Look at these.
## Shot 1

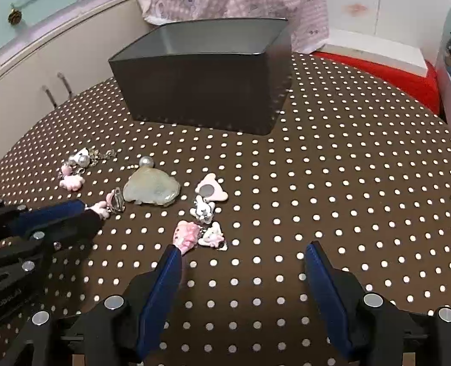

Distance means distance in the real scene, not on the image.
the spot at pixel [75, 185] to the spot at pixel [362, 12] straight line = 1.522m
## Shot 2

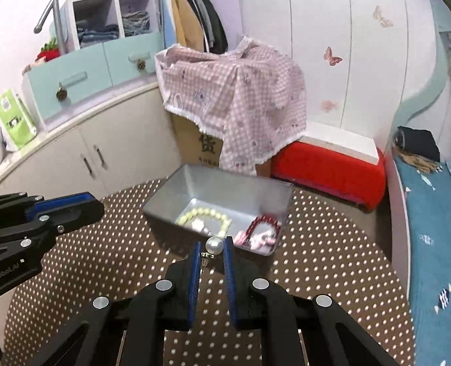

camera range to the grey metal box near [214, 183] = 0.265m
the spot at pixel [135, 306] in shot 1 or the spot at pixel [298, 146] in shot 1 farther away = The spot at pixel [298, 146] in shot 1
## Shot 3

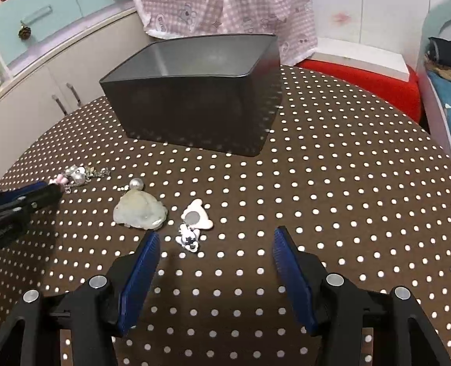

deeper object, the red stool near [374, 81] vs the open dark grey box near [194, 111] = The red stool
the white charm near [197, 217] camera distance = 0.153m
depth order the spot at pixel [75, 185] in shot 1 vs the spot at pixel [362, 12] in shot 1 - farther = The spot at pixel [362, 12] in shot 1
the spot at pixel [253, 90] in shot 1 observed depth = 0.176m
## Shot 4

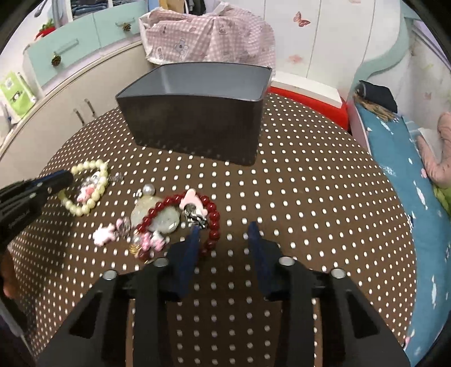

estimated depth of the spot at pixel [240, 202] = 0.144m
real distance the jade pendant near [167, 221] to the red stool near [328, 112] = 1.226m
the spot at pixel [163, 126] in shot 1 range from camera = 0.236m
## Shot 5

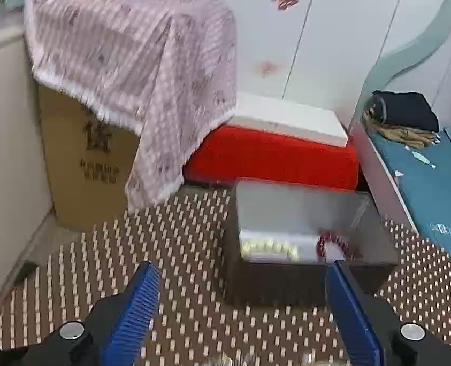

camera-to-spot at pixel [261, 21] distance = 1.400m
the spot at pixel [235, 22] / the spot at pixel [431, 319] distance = 1.336m
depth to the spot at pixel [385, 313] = 0.078m
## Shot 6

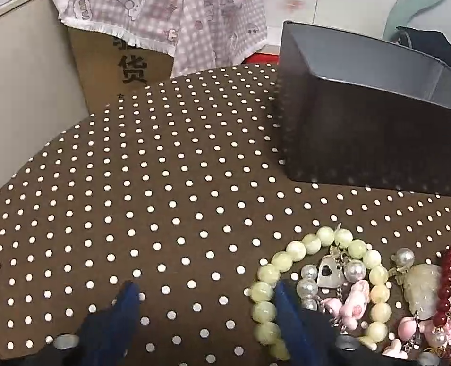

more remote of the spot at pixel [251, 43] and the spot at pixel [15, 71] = The spot at pixel [251, 43]
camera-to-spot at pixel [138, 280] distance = 0.126m
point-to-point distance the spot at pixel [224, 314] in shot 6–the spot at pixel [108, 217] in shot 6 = 0.081m
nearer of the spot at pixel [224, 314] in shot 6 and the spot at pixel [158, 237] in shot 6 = The spot at pixel [224, 314] in shot 6
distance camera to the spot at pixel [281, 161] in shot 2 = 1.303m
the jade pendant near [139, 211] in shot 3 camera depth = 0.159m
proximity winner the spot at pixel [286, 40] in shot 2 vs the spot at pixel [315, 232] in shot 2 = The spot at pixel [315, 232] in shot 2
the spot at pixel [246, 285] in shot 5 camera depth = 0.256m
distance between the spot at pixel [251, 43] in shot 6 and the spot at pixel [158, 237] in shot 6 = 1.155m
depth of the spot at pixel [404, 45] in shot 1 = 1.037m
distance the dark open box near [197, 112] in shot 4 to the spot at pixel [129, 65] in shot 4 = 0.917m
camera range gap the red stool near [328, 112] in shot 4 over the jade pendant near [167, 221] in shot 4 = 0.802m
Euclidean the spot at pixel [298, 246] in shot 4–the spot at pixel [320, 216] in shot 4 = 0.036m
